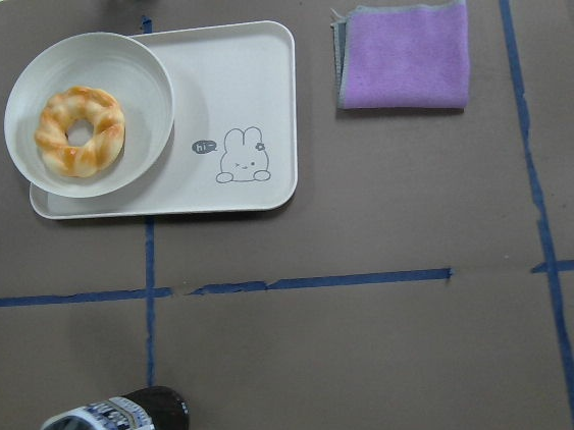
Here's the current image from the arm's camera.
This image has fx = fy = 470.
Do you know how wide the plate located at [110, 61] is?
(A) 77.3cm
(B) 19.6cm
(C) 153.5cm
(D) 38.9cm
(B) 19.6cm
